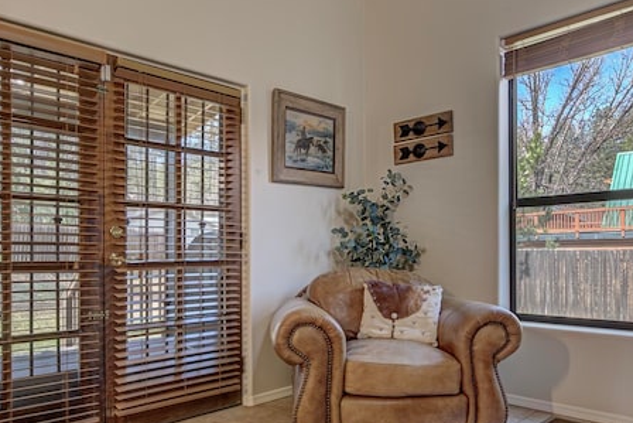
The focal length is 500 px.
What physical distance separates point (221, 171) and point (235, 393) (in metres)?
1.43

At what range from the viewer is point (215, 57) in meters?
3.16

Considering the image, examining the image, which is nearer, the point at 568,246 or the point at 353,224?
the point at 568,246

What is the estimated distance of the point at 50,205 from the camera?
7.96 feet

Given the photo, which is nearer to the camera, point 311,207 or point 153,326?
point 153,326

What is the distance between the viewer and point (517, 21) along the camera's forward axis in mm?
3337

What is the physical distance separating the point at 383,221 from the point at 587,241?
1316 mm

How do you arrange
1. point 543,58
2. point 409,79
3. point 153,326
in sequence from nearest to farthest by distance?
point 153,326
point 543,58
point 409,79

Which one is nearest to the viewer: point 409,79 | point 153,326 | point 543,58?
point 153,326

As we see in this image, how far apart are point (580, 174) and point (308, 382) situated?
6.87 ft

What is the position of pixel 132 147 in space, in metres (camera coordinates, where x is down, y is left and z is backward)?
(-0.35, 1.02, -2.75)

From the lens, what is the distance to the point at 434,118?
3678 millimetres

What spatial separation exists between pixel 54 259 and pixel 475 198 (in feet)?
8.53

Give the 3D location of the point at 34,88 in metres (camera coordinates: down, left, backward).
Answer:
(-0.59, 1.37, -2.43)

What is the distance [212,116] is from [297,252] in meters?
1.09

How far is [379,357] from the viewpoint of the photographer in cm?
252

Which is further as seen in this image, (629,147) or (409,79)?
(409,79)

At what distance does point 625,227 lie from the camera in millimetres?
2969

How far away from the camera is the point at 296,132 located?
11.7ft

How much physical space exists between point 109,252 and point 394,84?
2.46 meters

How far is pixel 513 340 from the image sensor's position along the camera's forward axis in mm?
2534

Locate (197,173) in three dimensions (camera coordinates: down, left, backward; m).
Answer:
(-0.23, 0.73, -3.03)

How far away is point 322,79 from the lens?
3.84m
